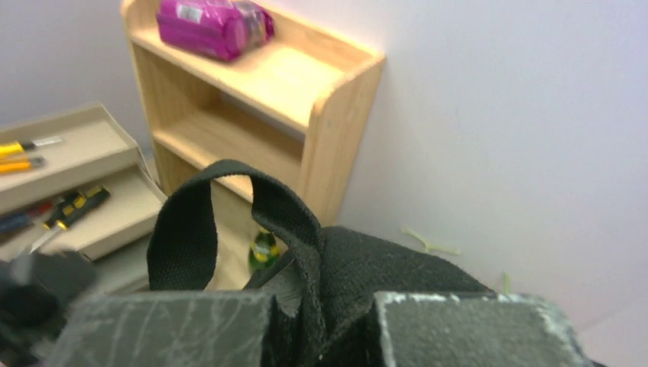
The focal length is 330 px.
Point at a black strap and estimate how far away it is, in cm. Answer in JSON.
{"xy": [181, 255], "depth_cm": 17.5}
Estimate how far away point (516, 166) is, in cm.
56.6
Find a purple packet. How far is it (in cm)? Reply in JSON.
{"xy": [217, 28], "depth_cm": 50.2}
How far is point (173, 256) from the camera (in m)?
0.174
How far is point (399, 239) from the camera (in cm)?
80.9
